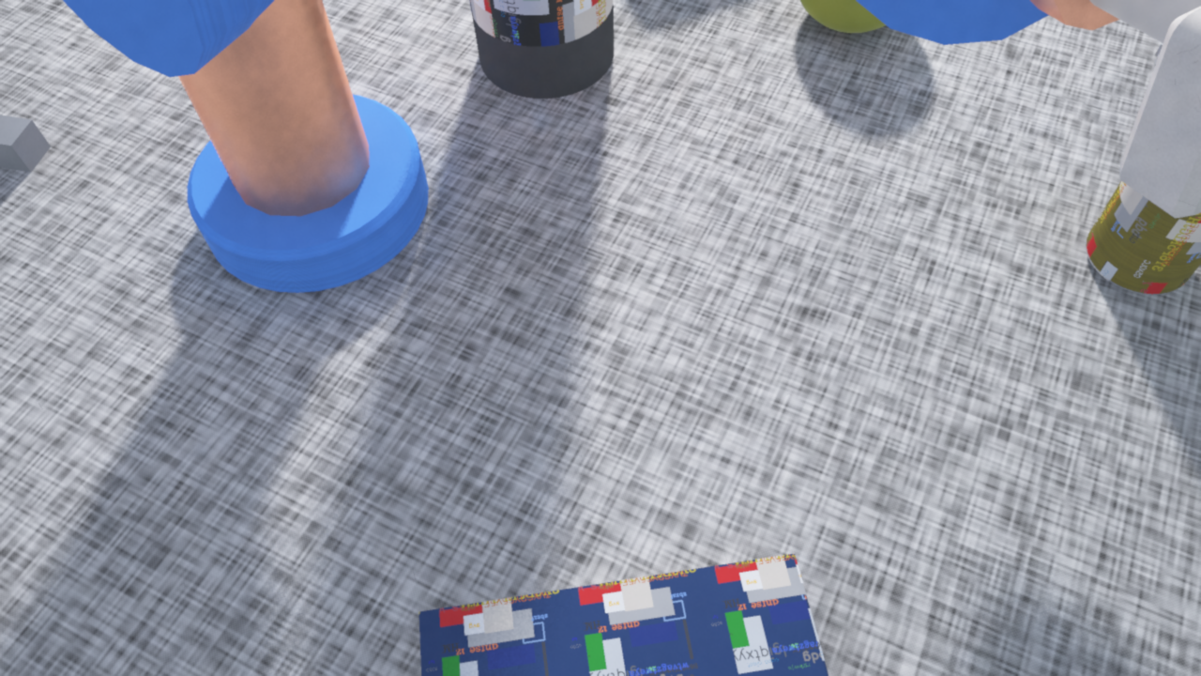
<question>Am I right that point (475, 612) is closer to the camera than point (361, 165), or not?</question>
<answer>yep</answer>
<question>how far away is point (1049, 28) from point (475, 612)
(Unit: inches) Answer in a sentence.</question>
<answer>Taking depth into account, point (475, 612) and point (1049, 28) are 20.4 inches apart.</answer>
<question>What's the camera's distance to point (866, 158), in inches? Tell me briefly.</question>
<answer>The distance from the camera to point (866, 158) is 21.6 inches.</answer>
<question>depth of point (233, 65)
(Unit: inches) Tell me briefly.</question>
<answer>Point (233, 65) is at a depth of 16.0 inches.</answer>
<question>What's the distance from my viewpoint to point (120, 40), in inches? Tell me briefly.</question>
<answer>The scene depth at point (120, 40) is 15.5 inches.</answer>
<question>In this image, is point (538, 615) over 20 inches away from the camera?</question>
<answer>nope</answer>
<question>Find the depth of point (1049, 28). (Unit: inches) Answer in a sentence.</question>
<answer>The estimated depth of point (1049, 28) from the camera is 24.0 inches.</answer>
